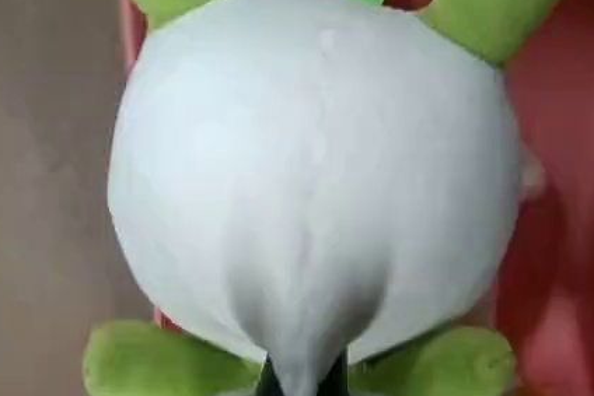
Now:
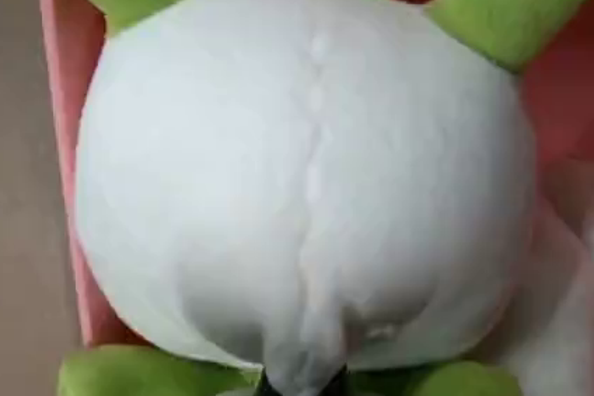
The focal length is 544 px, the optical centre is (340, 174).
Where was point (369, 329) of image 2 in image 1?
moved
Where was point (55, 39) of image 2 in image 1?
[127, 18]
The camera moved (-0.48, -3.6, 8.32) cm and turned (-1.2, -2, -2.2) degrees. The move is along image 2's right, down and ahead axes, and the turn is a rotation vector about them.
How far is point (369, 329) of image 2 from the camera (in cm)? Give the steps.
Match in image 1: it moved, so can't triangulate
Depth ≈ 13.2 cm
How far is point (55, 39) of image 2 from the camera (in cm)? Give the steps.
Match in image 1: (127, 18)
Lens distortion: small
With the camera's turn undone = (127, 18) rotated by (1.2, 2, 2.2) degrees = (154, 0)
Shift in x = 154 − 55 = 99 px
Pixels from centre = 154 − 340 = -186 px
Depth = (focal length × move right − pixels from centre × move ahead) / shift = (544 × (-0.48) − (-186) × 8.32) / 99 = (-261.12 − (-1547.52)) / 99 = 1286.4 / 99 = 13.0 cm
